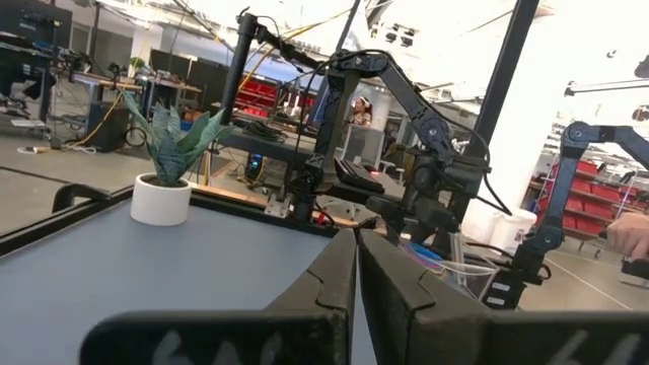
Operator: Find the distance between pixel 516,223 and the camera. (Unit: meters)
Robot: 3.74
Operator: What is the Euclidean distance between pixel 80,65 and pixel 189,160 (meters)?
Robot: 4.39
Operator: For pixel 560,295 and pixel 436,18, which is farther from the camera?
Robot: pixel 436,18
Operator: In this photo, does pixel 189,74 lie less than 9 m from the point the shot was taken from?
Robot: yes
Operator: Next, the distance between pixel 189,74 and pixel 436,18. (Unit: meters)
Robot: 3.39
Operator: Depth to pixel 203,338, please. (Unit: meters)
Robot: 0.04
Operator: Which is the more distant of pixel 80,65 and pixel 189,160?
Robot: pixel 80,65
